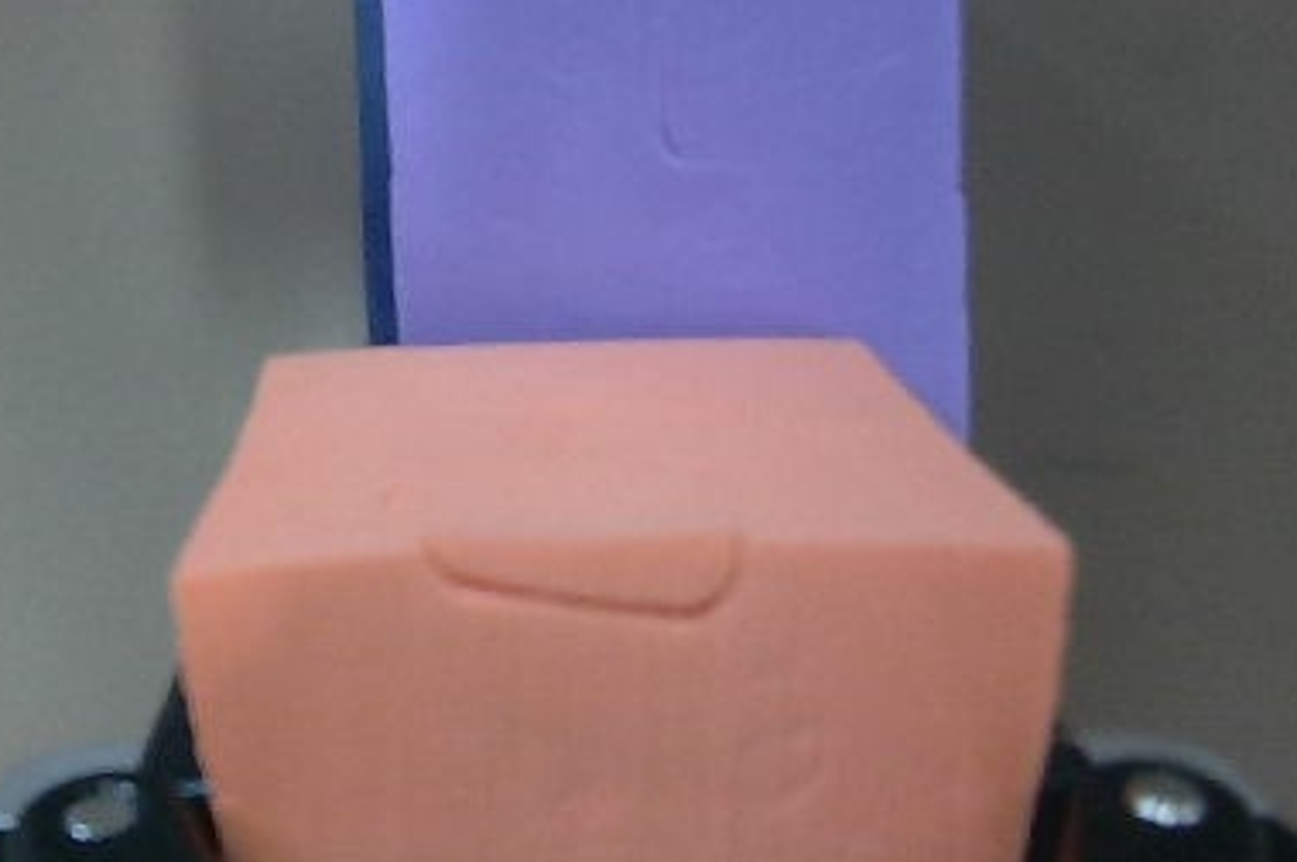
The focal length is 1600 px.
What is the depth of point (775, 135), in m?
0.17
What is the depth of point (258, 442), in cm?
13.3
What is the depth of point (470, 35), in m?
0.17
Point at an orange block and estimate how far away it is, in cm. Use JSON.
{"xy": [617, 713], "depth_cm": 11.0}
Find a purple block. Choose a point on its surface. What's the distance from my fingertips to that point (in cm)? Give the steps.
Where the fingertips would meet: pixel (584, 646), depth ≈ 15.9 cm
Purple block: pixel (675, 124), depth ≈ 16.6 cm
Forward = object depth - fingertip depth = 16.6 - 15.9 = 0.7 cm
Right of the fingertips ≈ 1.0 cm
Down from the fingertips ≈ -5.2 cm
Distance = √(forward² + right² + down²) = √(0.7² + 1.0² + (-5.2)²) = 5.3 cm
